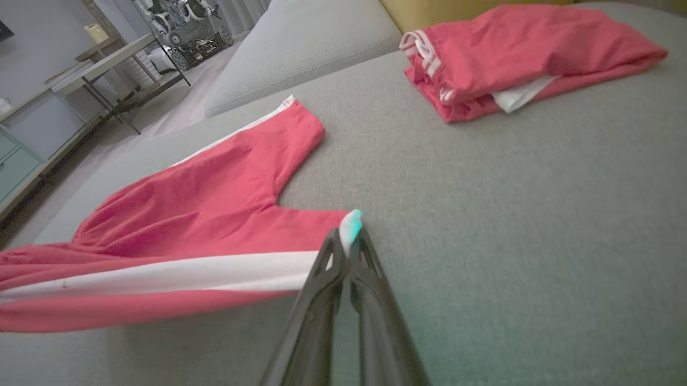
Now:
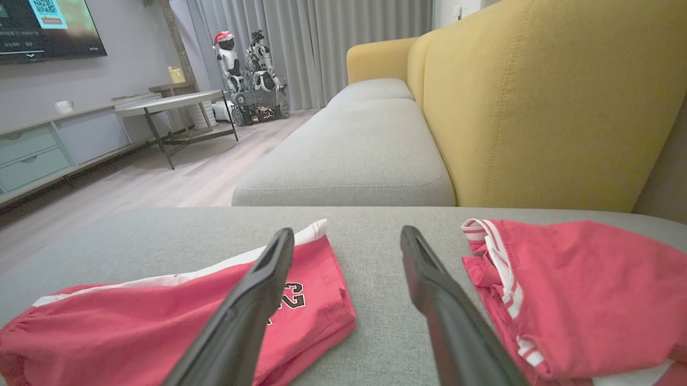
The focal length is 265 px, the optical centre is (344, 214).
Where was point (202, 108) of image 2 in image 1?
[139, 62]
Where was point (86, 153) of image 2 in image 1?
[48, 145]
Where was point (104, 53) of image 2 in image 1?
[10, 33]
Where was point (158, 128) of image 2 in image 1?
[105, 98]
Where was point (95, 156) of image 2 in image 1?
[59, 146]
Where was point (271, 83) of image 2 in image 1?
[200, 9]
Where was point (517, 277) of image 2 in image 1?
[437, 55]
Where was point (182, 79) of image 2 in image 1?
[105, 36]
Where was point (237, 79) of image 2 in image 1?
[162, 17]
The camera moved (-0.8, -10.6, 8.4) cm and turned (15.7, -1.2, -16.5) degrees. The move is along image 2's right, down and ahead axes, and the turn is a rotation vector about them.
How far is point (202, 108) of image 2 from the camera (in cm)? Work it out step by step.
Match in image 1: (139, 62)
Lens distortion: small
With the camera's turn undone = (139, 62) rotated by (-15.7, 1.2, 16.5) degrees = (207, 106)
Disparity in x = 207 - 202 = 5 px, too small to triangulate
Depth by eye ~ 297.9 cm
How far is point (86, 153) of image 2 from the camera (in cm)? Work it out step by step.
Match in image 1: (48, 145)
Lens distortion: too large to triangulate
Depth by eye ~ 188.7 cm
